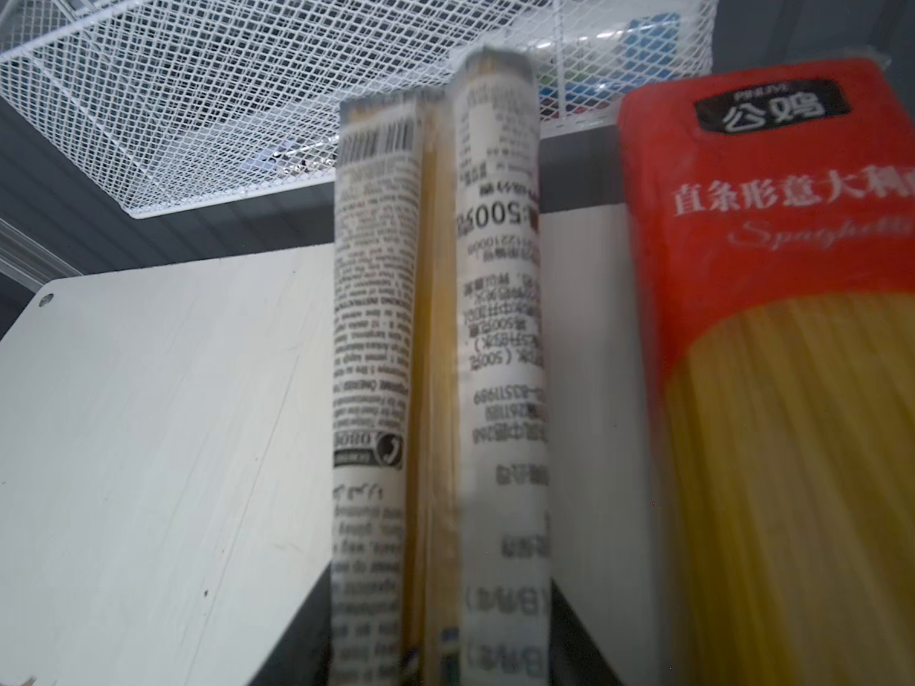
The displacement from the fingertips to the red-topped spaghetti bag at (818,363) in the end-effector frame is 87 mm to the right, 43 mm up and 16 mm forward.
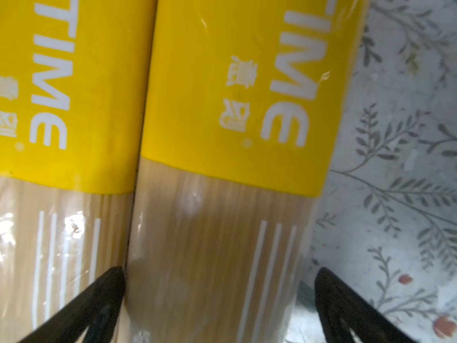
The displacement from the fingertips to the neighbour at (43,89) in the end-effector frame is 67 mm to the left, 79 mm up and 19 mm forward.
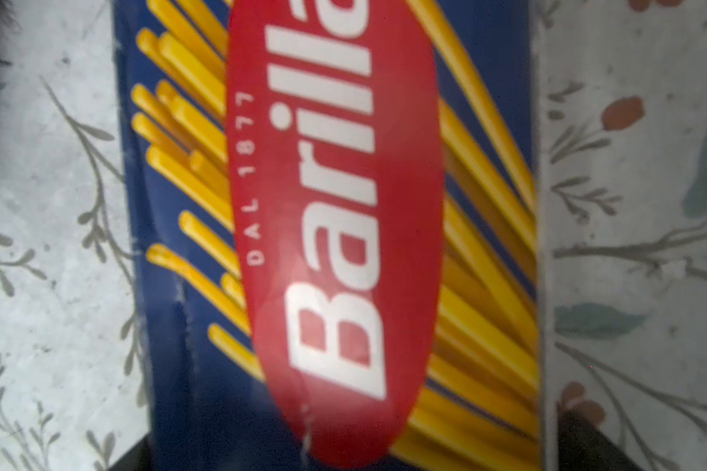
The displacement from the fingertips to the narrow blue Barilla spaghetti box at (331,167) in the end-effector frame is 6 mm to the left, 64 mm up and 3 mm back.
